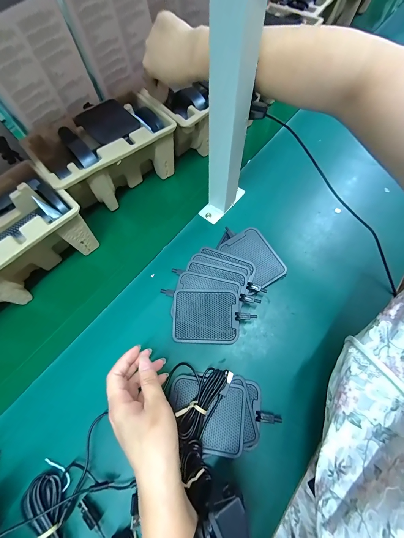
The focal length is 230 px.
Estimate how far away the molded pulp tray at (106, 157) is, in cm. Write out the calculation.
Edges: (21, 145), (174, 145)
Real span ≈ 28.4 cm
Span in the image = 174 - 21 = 153 px
Depth = focal length · real span / span in the image = 230 · 28.4 / 153 = 42.7 cm
